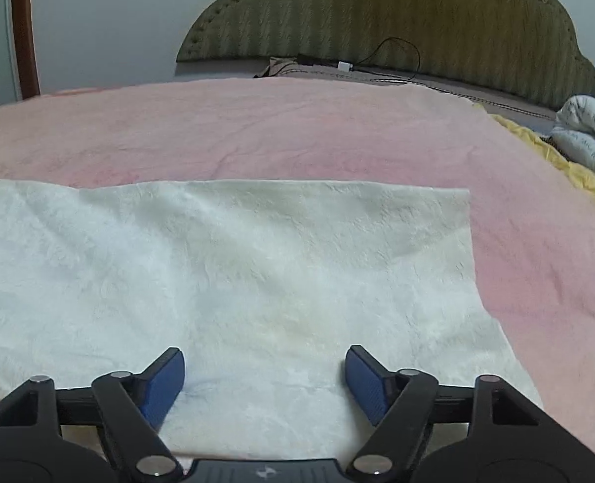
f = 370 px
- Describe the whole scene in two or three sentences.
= A pale, whitish cloth is spread out on a bed with a pink cover, with a gripper's dark jaws and blue pads in the foreground. Behind it are a curved, upholstered headboard and a dark cable. Some yellow fabric and a whitish bundle lie at the right edge.
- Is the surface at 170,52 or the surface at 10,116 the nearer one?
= surface at 10,116
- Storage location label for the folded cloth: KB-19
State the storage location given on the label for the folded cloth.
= KB-19
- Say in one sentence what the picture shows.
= A gripper is held over a pale cloth laid out on a pink-covered bed with a padded headboard behind it.
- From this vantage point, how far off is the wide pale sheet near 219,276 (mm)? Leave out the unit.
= 181
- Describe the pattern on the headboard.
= Vertical stripes
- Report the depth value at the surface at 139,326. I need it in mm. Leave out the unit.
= 153
